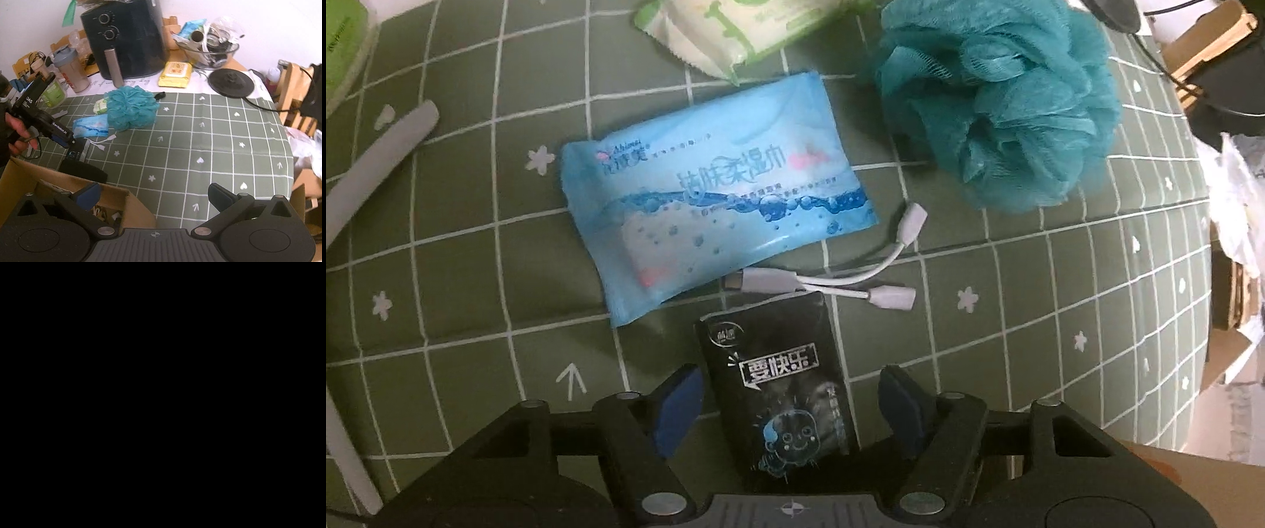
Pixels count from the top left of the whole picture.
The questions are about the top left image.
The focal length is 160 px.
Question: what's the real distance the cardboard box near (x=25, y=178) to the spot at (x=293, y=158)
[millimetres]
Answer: About 680 millimetres apart.

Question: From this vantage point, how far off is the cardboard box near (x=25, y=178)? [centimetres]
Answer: Close to 23.6 centimetres.

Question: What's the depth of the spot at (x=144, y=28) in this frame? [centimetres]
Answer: Somewhere near 42.5 centimetres.

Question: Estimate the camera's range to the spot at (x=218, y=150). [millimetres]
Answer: 351 millimetres from the camera.

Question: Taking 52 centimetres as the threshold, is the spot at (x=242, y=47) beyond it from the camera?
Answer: Yes

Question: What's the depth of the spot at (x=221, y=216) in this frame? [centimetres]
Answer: Close to 6.4 centimetres.

